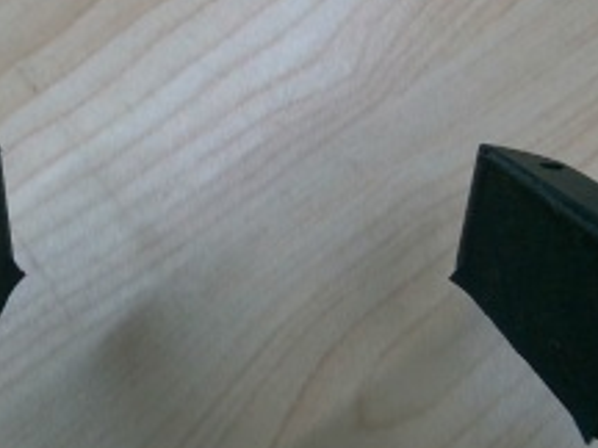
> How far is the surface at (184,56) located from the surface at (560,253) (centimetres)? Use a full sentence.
The surface at (184,56) and the surface at (560,253) sit about 8.9 cm from each other.
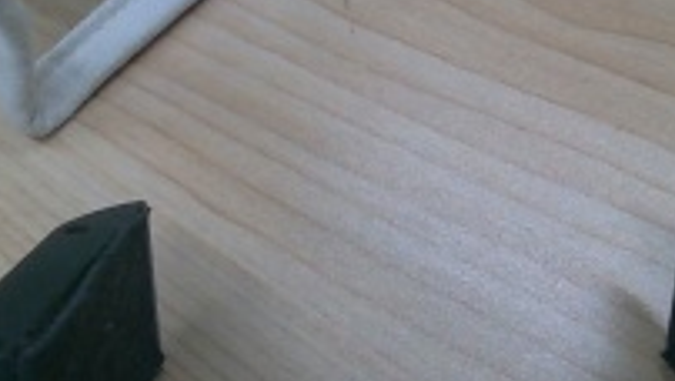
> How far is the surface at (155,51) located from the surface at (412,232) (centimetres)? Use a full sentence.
The surface at (155,51) and the surface at (412,232) sit about 5.9 cm from each other.
